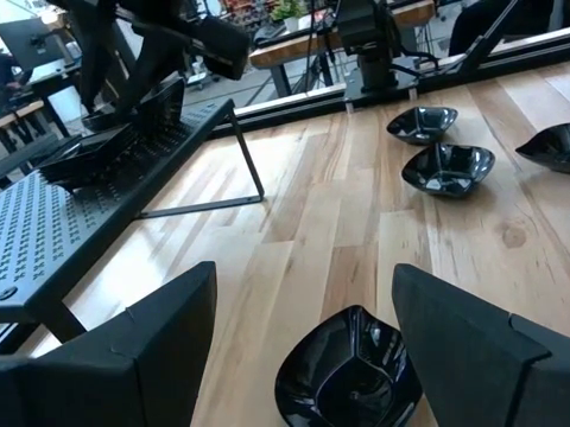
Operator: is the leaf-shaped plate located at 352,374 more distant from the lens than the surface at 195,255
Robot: No
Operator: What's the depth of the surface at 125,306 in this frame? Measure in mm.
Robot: 399 mm
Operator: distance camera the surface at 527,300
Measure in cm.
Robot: 26.5 cm
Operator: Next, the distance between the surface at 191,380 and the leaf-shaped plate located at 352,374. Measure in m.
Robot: 0.187 m
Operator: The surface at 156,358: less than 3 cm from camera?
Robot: No
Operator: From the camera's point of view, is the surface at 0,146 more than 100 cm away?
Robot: Yes
